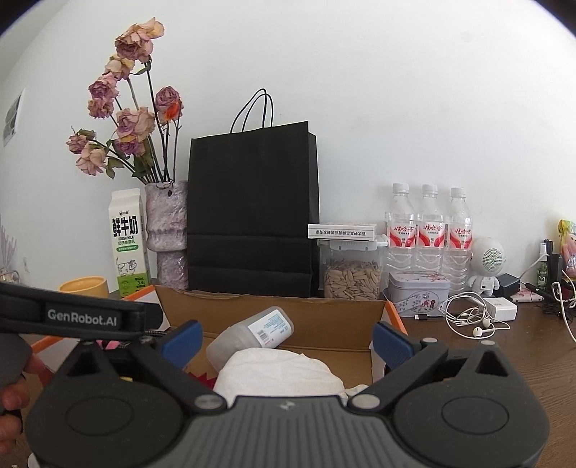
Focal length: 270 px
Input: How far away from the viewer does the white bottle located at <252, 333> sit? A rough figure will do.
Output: 0.25 m.
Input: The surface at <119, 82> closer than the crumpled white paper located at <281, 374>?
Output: No.
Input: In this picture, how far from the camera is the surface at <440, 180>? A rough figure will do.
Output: 0.48 m.
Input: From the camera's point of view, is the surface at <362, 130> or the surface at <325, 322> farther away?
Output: The surface at <362, 130>.
